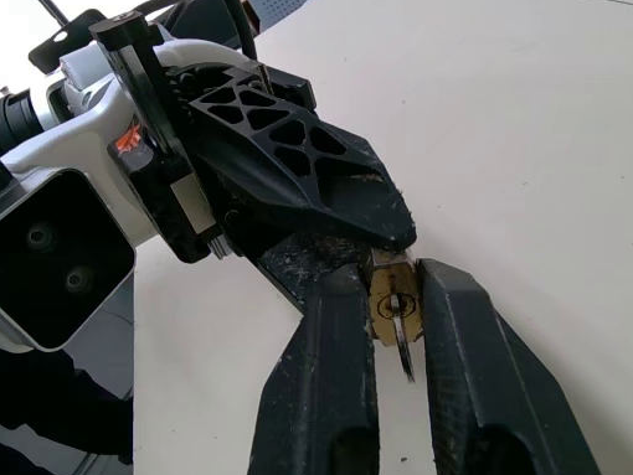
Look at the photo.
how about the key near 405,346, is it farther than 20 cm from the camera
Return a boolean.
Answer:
false
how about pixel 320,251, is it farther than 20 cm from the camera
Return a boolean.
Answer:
false
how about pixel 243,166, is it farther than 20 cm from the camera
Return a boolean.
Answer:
false
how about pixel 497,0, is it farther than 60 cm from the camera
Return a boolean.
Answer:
false
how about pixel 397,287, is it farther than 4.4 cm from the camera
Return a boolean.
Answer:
true
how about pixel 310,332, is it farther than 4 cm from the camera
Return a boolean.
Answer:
true
